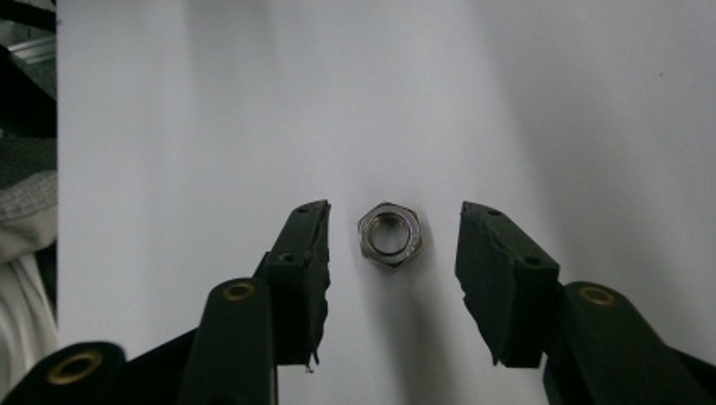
viewer distance to the surface at 314,194 - 15cm
small steel hex nut pixel - 389,235
camera depth of the surface at 335,370 - 13cm
